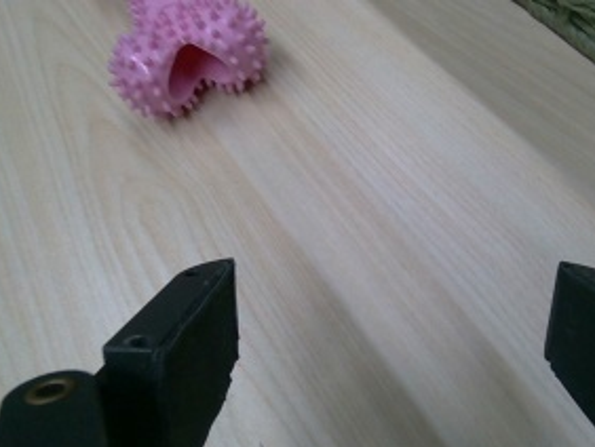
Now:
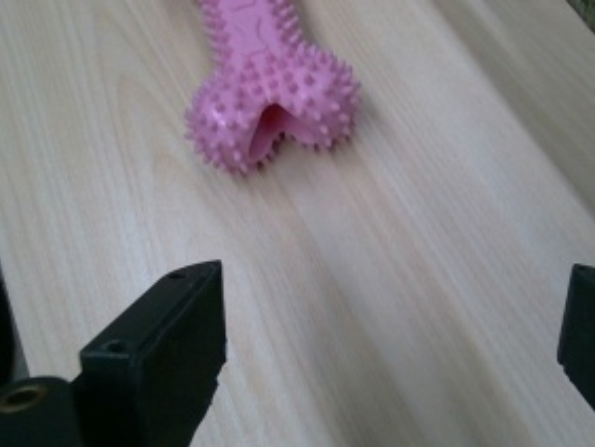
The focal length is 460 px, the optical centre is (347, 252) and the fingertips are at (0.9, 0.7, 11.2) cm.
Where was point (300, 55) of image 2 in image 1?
[207, 2]
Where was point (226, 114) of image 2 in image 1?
[142, 54]
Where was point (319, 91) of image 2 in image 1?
[224, 25]
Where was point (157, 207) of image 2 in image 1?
[92, 163]
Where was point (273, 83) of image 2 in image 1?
[184, 25]
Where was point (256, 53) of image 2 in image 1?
[168, 6]
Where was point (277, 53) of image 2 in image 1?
[186, 3]
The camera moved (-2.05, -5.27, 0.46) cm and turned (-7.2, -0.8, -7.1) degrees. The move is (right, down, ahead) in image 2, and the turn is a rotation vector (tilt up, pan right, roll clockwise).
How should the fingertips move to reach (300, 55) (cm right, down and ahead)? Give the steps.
Same point in image 1: (207, 2)
Lens distortion: small
Corrected for the turn = (207, 2) rotated by (7.2, 0.8, 7.1) degrees = (241, -94)
Shift in y = -94 - 55 = -149 px
Pixels from centre = -94 - 252 = -346 px
Depth = (focal length * move down - pixels from centre * move ahead) / shift = (460 * (-5.27) - (-346) * 0.46) / (-149) = (-2424.2 - (-159.16)) / (-149) = -2265.04 / (-149) = 15.2 cm
Right of the camera = (x - centre x) * depth / focal length = (300 - 347) * 15.2 / 460 = -1.6 cm
Down from the camera = (y - centre y) * depth / focal length = (55 - 252) * 15.2 / 460 = -6.5 cm
From the fingertips = (right, down, depth) - fingertips = (-1.6, -6.5, 15.2) - (0.9, 0.7, 11.2) = (-2.5, -7.2, 4.0) cm
Between the fingers? no
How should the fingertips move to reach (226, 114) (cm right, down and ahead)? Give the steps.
Same point in image 1: (142, 54)
Lens distortion: small
Corrected for the turn = (142, 54) rotated by (7.2, 0.8, 7.1) degrees = (167, -43)
Shift in y = -43 - 114 = -157 px
Pixels from centre = -43 - 252 = -295 px
Depth = (focal length * move down - pixels from centre * move ahead) / shift = (460 * (-5.27) - (-295) * 0.46) / (-157) = (-2424.2 - (-135.7)) / (-157) = -2288.5 / (-157) = 14.6 cm
Right of the camera = (x - centre x) * depth / focal length = (226 - 347) * 14.6 / 460 = -3.8 cm
Down from the camera = (y - centre y) * depth / focal length = (114 - 252) * 14.6 / 460 = -4.4 cm
From the fingertips = (right, down, depth) - fingertips = (-3.8, -4.4, 14.6) - (0.9, 0.7, 11.2) = (-4.7, -5.1, 3.4) cm
Between the fingers? no
